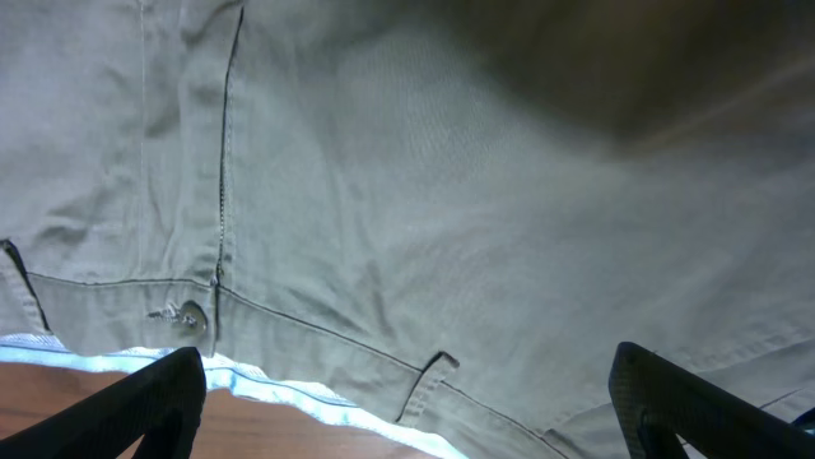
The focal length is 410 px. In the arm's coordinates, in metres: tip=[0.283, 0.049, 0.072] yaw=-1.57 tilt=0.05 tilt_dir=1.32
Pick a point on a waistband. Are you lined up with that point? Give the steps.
Waistband: pixel (318, 344)
Where the gripper would land: (415, 227)
Gap right in the image ≈ -0.046 m
Gap up in the image ≈ -0.065 m
Image right, in the arm's axes = (cos(yaw), sin(yaw)) = (cos(-1.57), sin(-1.57)) = (0.001, -1.000)
Image up, in the arm's axes = (-sin(yaw), cos(yaw)) = (1.000, 0.001)
Move = gap right × image right + gap up × image up = -0.046 × (0.001, -1.000) + (-0.065) × (1.000, 0.001) = (-0.065, 0.046) m
New position = tip + move = (0.283, 0.049) + (-0.065, 0.046) = (0.218, 0.095) m
Length of the move = √((-0.065)² + 0.046²) = 0.080 m
Lined up (within 0.02 m)? 0.080 ≥ 0.02, so no
